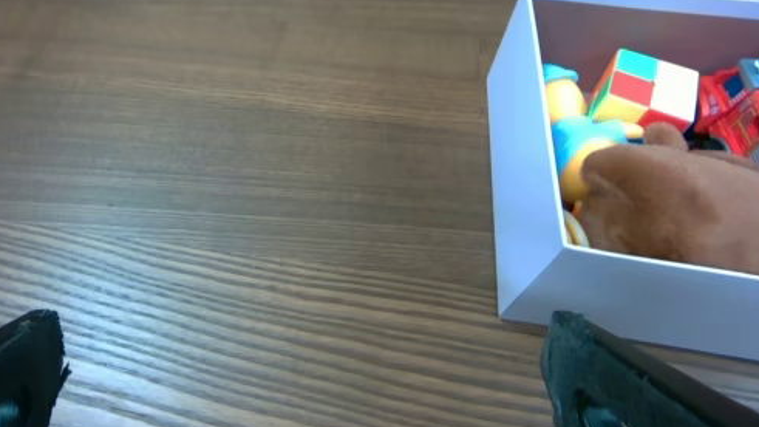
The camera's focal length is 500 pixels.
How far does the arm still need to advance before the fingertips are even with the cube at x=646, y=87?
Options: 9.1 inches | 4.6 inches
9.1 inches
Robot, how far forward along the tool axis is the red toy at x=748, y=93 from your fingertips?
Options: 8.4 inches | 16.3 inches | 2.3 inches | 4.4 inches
8.4 inches
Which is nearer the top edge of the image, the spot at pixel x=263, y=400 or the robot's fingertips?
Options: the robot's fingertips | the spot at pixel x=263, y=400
the robot's fingertips
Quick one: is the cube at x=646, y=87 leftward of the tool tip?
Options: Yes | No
No
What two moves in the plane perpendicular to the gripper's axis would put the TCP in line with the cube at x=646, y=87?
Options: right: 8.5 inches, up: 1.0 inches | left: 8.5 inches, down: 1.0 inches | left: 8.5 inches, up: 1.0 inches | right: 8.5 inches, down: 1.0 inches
right: 8.5 inches, down: 1.0 inches
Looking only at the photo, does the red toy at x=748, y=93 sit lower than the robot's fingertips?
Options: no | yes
no
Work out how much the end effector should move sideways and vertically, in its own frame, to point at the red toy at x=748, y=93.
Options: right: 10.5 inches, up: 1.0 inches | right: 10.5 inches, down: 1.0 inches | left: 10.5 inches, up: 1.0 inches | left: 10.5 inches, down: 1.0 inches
right: 10.5 inches, down: 1.0 inches
